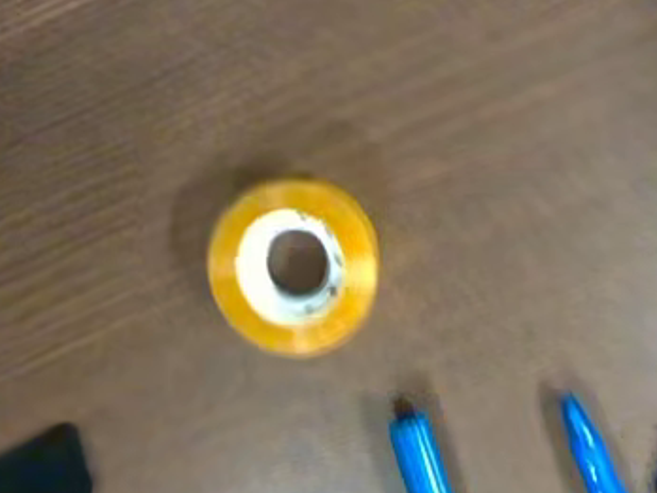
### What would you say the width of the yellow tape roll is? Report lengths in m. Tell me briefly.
Somewhere near 0.053 m.

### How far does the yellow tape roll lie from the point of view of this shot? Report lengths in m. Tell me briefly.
The yellow tape roll sits about 0.197 m away.

